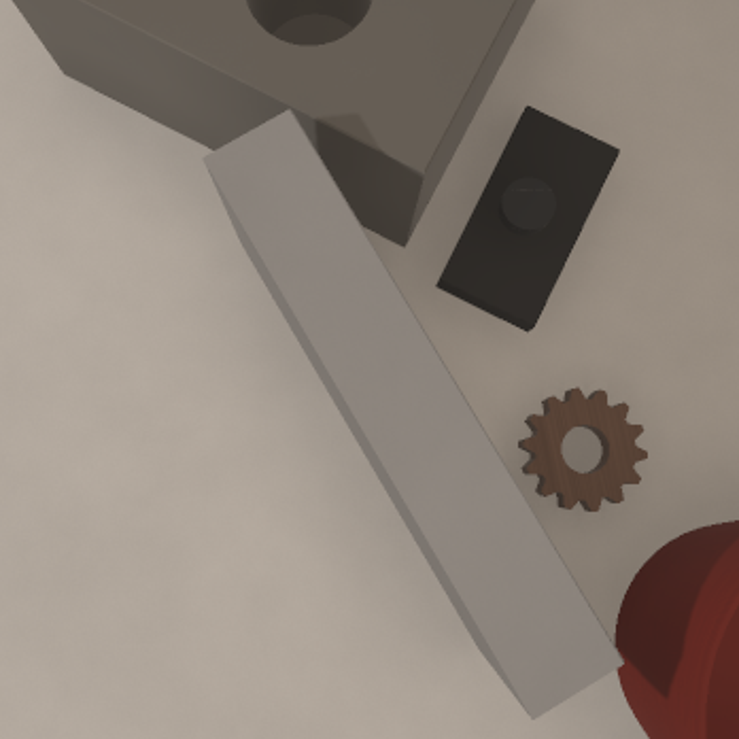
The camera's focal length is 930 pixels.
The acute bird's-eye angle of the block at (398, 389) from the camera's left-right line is 59°.
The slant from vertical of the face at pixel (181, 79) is 0°.
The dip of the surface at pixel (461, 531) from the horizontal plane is 0°.
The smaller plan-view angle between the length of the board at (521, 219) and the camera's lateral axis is 63°.
